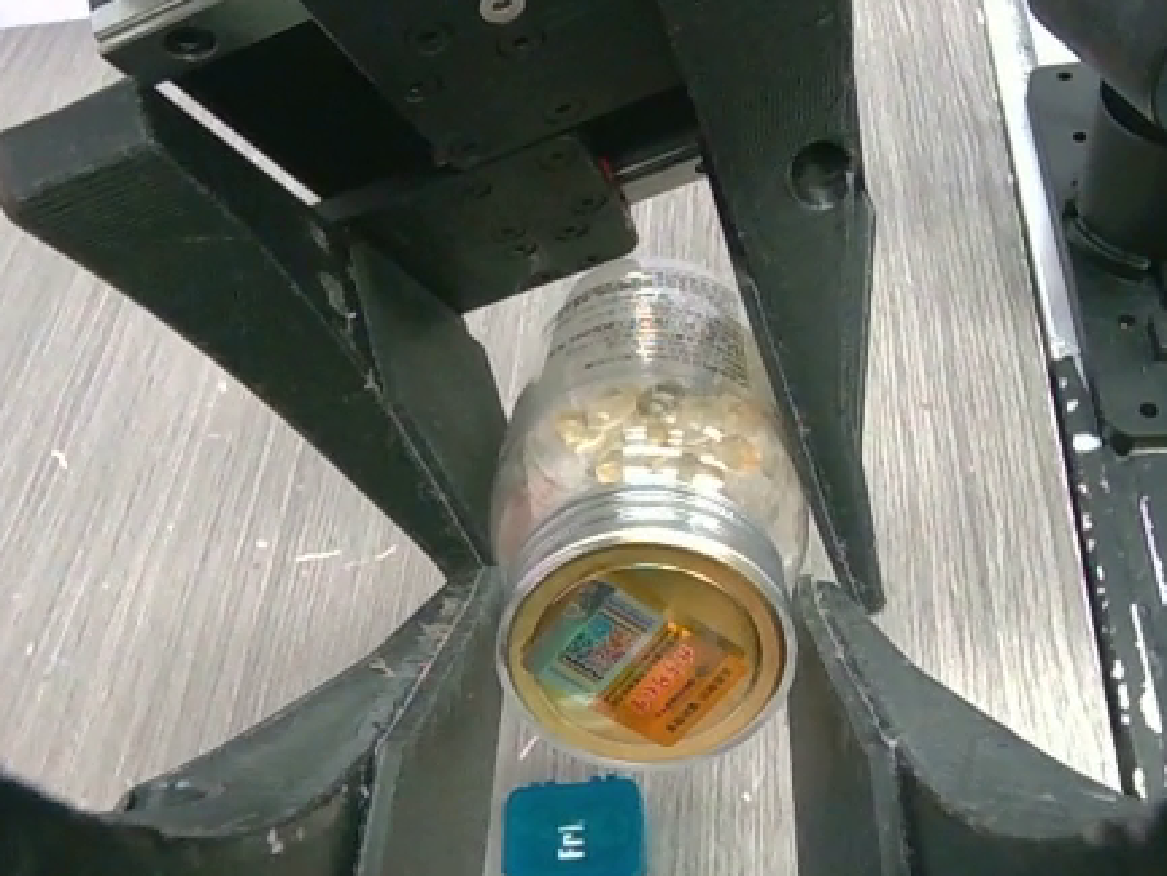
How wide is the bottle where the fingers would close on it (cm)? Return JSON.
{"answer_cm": 4.7}
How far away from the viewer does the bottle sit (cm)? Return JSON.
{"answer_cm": 13.6}
